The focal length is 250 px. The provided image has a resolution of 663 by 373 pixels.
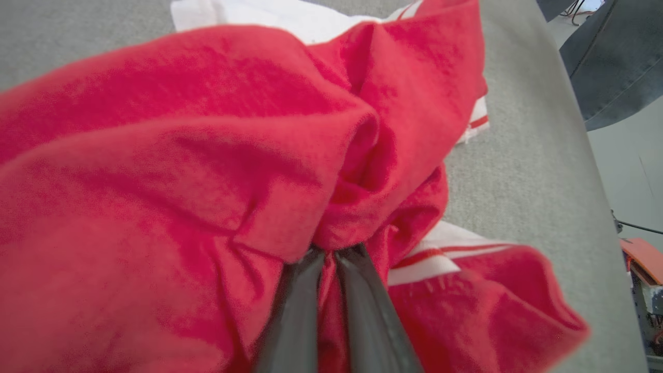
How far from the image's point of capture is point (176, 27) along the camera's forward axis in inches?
5.03

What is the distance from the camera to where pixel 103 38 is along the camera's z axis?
0.12 meters

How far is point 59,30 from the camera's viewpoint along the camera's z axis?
0.393 ft

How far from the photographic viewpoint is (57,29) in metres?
0.12

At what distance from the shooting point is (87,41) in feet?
0.39

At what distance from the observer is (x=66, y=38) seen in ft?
0.39

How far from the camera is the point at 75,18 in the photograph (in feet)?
0.40

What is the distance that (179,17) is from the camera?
129 millimetres
